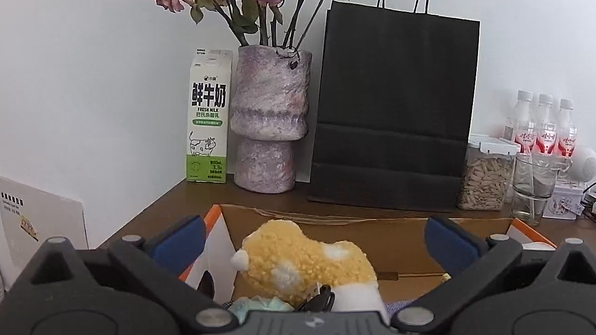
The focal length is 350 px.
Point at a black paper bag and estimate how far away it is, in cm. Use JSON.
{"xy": [396, 93], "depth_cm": 53.0}
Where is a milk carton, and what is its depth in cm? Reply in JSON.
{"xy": [209, 95], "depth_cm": 55.6}
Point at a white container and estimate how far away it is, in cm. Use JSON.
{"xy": [488, 164], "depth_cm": 53.6}
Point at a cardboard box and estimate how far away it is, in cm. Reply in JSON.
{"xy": [393, 245], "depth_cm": 33.0}
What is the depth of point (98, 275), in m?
0.08
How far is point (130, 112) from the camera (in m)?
0.67
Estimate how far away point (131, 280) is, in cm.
7.2
